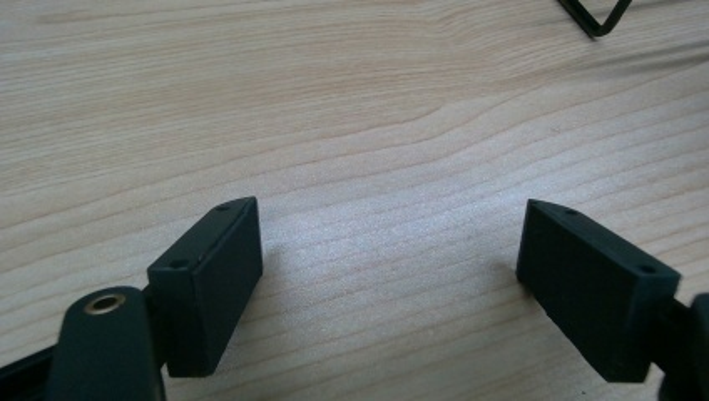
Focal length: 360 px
How far is the surface at (293, 127) from me, looking through this camera? Answer: ~12.9 centimetres
Between the surface at (246, 221) and the surface at (584, 132), what's the distance? Answer: ~12.0 centimetres
Say how far the surface at (236, 39) is from the surface at (25, 182). Answer: ~9.2 centimetres
What's the straight distance from the surface at (72, 181) over to the surface at (398, 316)? Answer: ~11.3 centimetres
distance camera the surface at (236, 39) Answer: ~15.2 centimetres
In terms of depth, which comes first from the camera: the surface at (398, 316) or the surface at (72, 181)? Answer: The surface at (398, 316)
State how much farther from the camera the surface at (25, 182) is than the surface at (246, 221). Answer: ~3.8 centimetres
